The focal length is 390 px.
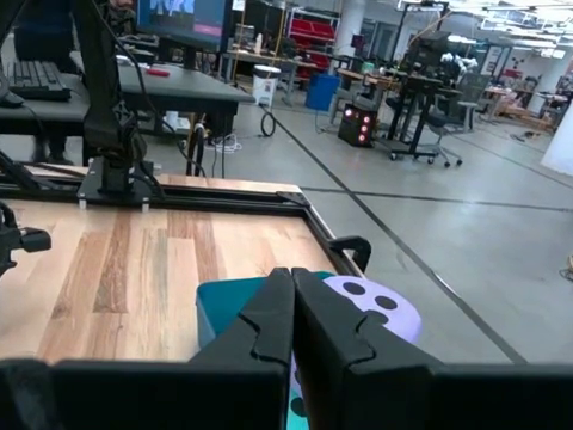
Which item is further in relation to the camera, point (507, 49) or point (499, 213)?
point (507, 49)

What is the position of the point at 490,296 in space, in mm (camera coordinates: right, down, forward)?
(1193, 484, 2381)

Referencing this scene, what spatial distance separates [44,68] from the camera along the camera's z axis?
3.805 ft

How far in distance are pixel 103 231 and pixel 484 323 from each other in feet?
6.823

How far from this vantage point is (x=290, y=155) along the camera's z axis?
4.136 m

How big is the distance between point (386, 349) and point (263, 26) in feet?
17.716

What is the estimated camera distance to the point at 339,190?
348.8cm

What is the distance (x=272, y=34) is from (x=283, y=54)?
302 millimetres

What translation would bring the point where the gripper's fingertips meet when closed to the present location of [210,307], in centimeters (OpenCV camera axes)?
(-8.9, 8.7, 32.8)

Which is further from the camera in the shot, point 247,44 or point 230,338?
point 247,44

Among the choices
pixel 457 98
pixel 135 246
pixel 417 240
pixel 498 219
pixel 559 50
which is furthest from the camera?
pixel 559 50

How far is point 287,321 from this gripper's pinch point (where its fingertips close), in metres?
0.037

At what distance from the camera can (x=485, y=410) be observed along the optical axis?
0.122 feet

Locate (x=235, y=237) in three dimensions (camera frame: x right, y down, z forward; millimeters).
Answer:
(-90, 39, 671)

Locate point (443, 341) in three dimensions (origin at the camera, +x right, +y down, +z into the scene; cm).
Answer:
(74.6, 60.4, 191.5)

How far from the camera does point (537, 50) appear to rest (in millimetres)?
5493

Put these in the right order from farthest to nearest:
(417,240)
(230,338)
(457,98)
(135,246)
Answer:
(457,98) → (417,240) → (135,246) → (230,338)

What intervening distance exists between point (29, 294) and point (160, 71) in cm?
104.8

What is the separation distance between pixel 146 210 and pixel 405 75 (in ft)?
14.142

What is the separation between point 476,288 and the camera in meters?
2.435

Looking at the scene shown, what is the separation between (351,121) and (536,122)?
312.4cm

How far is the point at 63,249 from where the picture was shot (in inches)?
21.07

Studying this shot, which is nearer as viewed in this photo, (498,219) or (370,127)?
(498,219)

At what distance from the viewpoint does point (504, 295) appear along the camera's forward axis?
2.433m

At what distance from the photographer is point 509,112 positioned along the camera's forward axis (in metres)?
6.078

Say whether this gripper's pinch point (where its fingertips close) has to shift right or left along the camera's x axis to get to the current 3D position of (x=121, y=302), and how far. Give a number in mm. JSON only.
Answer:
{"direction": "left", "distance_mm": 207}

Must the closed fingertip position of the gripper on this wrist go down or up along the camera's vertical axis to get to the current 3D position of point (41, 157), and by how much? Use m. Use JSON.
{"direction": "up", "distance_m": 0.160}
